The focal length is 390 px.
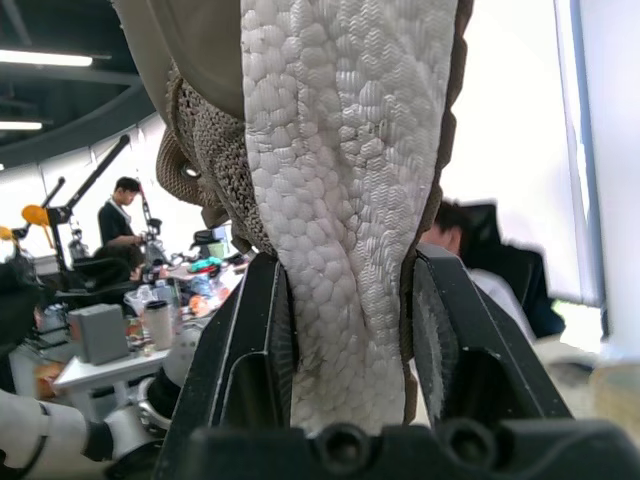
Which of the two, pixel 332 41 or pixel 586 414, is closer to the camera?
pixel 332 41

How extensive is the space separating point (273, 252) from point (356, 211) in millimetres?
20

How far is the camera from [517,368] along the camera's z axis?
2.42 inches

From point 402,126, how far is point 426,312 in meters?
0.04

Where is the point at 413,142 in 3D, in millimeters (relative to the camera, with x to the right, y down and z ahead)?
(18, -19, 76)

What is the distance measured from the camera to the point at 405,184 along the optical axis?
78 mm

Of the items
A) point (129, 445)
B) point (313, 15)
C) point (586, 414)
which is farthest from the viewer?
point (586, 414)

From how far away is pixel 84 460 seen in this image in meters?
0.35

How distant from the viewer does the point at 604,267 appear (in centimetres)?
93.1

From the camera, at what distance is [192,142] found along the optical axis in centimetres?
8.8

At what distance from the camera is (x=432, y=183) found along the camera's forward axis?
8.2 centimetres

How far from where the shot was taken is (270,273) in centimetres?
7.9

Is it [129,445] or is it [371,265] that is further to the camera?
[129,445]

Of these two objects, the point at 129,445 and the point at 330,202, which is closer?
the point at 330,202

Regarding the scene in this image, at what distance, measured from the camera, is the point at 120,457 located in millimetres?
374

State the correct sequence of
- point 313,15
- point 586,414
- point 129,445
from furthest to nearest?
point 586,414 → point 129,445 → point 313,15

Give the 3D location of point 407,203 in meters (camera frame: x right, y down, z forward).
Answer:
(0.017, -0.007, 0.079)

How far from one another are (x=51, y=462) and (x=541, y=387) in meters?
0.41

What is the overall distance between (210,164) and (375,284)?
0.04 m

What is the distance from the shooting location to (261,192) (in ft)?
0.25

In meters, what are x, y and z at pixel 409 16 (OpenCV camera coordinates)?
(0.016, -0.039, 0.069)

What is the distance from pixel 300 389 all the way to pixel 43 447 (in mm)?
356
